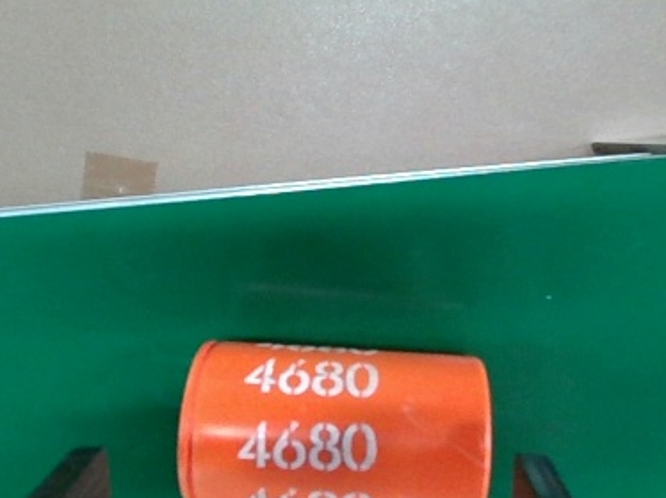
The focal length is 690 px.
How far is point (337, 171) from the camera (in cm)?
27.5
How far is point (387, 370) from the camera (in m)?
0.187
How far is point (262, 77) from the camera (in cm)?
27.1
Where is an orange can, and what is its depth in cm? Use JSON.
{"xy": [292, 429], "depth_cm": 17.5}
